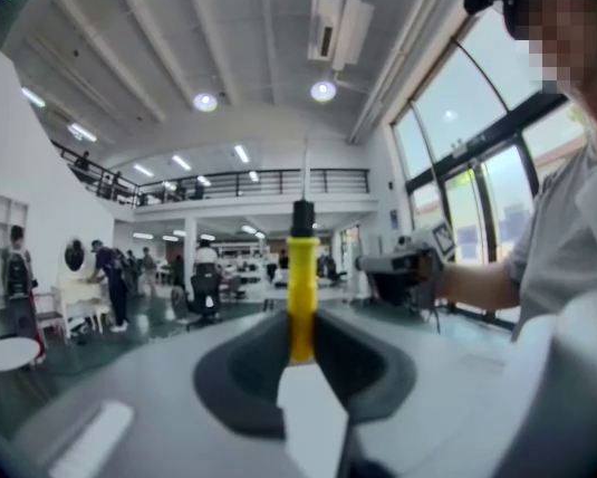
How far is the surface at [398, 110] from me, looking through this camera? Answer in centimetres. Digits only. 280.5
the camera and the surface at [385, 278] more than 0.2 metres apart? Yes.
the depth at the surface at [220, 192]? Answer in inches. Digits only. 173.5
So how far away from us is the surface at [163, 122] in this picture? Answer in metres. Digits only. 4.222
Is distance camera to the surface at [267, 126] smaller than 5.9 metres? Yes.
